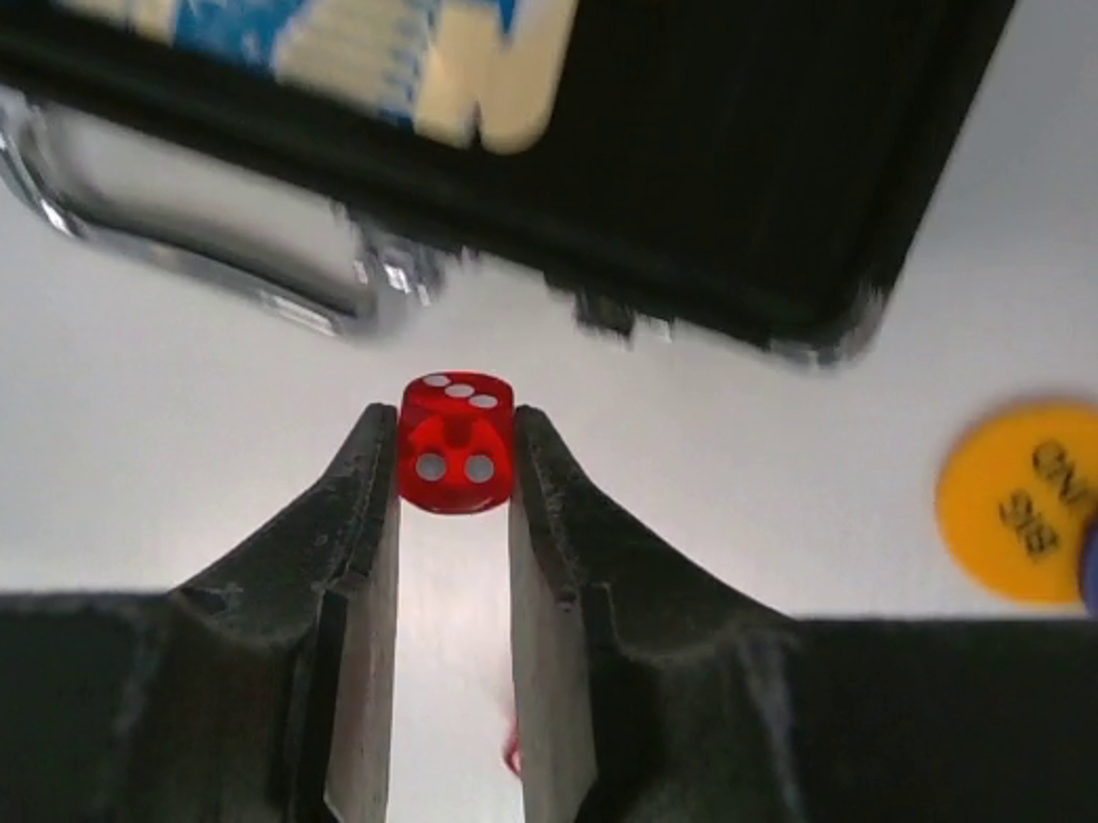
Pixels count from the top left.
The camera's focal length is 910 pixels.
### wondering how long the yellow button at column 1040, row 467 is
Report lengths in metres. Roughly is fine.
approximately 0.05 m

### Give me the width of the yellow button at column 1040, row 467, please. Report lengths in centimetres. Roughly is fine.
approximately 3 cm

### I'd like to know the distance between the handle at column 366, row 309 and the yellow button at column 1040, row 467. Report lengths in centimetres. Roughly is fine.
approximately 16 cm

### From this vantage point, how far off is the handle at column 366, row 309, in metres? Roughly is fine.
approximately 0.23 m

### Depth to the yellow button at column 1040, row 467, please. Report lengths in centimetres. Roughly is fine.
approximately 20 cm

